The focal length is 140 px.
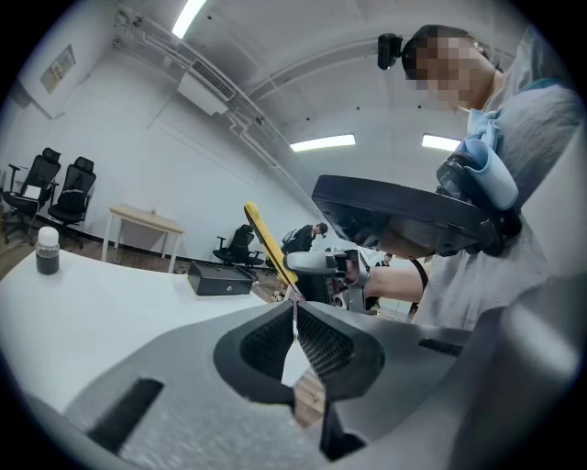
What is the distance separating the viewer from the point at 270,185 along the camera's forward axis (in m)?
3.657

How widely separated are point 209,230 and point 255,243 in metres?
1.308

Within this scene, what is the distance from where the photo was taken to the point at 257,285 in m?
2.710

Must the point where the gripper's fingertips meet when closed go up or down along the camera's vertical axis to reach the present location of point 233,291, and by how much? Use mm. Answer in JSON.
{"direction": "down", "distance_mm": 179}

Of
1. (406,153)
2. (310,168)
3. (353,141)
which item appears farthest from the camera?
(310,168)

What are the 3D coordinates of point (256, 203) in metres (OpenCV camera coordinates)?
(-0.940, -0.778, 3.429)

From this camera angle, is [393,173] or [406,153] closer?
[406,153]

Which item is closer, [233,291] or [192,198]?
[233,291]

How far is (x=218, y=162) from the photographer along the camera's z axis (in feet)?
8.050

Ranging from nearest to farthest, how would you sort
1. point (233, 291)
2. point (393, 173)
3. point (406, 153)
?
1. point (233, 291)
2. point (406, 153)
3. point (393, 173)

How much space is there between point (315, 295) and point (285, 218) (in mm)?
4246

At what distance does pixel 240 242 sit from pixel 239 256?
1.223 feet

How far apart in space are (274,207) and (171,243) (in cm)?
272.4

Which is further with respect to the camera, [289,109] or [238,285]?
[289,109]

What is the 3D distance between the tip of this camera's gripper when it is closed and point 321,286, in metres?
0.134

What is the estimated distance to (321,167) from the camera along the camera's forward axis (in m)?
3.988

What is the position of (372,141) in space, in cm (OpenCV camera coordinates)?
(166.1, -192.1, 234.4)

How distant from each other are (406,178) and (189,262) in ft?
17.998

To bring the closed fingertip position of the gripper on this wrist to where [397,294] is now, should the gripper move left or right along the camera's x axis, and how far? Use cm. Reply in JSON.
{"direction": "right", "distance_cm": 20.0}

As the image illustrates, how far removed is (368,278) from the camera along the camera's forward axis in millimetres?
209

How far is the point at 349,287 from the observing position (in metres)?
0.214

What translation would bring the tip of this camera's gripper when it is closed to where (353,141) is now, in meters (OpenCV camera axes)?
(0.880, -1.407, 1.614)

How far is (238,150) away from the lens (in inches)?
106.85

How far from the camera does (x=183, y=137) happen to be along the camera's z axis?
1.779 metres

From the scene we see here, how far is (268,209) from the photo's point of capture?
12.443ft

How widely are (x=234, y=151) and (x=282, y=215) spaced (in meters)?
2.278

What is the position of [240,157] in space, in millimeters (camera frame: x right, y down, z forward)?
(-1187, -1733, 2802)
